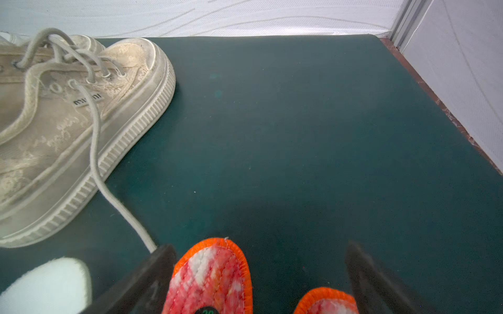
Relative to the jaws, the side-to-side position of the red insoles at (212,274) is 1.2 inches left.
Aiming the tool tip at the beige shoe at (67,130) without moving forward requires 6.4 inches left and 1.5 inches up.
The forward distance from the fingertips along the approach axis to the beige shoe at (67,130) is 3.2 inches.
Looking through the wrist camera, the vertical separation between the gripper's forward line and the red insoles at (212,274) is 1.7 inches down.
